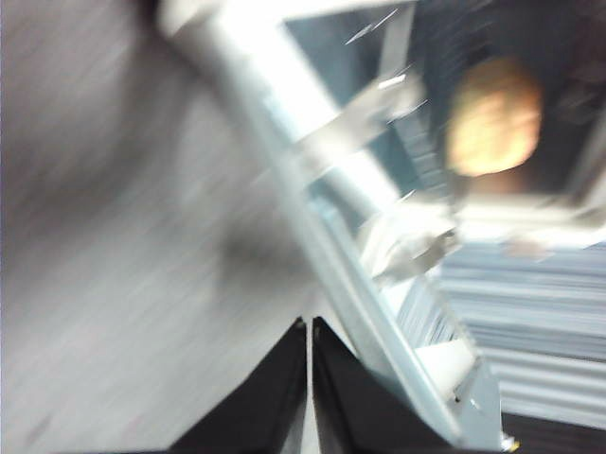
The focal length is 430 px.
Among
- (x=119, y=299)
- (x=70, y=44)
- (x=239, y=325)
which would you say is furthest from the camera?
(x=239, y=325)

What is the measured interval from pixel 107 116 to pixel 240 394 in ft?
0.42

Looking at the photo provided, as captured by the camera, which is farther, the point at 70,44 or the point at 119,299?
the point at 119,299

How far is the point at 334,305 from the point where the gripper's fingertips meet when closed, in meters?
0.009

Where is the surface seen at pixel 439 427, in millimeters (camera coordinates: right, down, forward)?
(41, 63, 136)

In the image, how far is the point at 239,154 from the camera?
24.7 cm

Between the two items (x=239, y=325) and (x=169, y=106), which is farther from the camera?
(x=239, y=325)

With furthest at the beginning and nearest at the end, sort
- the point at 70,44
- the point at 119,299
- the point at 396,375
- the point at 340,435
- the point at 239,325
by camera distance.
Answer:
the point at 239,325, the point at 119,299, the point at 70,44, the point at 396,375, the point at 340,435

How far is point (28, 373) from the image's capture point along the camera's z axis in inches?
5.58

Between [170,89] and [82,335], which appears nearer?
[82,335]

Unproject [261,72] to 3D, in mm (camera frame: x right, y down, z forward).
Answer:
(-17, -54, 151)

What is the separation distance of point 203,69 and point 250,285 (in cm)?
12.7

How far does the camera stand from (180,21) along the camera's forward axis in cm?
15.1

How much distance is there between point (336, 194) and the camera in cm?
22.1

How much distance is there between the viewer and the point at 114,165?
0.553ft

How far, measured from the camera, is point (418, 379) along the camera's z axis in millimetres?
128

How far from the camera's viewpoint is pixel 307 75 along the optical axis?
0.540 ft

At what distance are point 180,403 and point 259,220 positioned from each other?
0.374 feet

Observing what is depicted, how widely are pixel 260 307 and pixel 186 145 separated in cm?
12.1

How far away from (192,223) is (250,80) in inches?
3.51

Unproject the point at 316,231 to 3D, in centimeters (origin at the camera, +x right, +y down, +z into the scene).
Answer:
(0.2, 0.1, 12.4)

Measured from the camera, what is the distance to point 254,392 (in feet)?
0.27

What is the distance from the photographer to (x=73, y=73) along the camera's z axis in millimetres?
151

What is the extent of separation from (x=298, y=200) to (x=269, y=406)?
0.07 m

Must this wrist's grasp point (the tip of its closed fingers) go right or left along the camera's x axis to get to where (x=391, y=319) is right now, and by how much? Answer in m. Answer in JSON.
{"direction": "right", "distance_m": 0.023}

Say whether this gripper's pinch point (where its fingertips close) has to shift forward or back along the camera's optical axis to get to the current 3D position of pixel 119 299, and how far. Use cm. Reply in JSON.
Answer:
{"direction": "forward", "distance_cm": 5.2}

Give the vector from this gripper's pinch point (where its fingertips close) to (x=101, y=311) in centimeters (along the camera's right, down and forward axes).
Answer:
(-8.1, 0.3, 4.4)
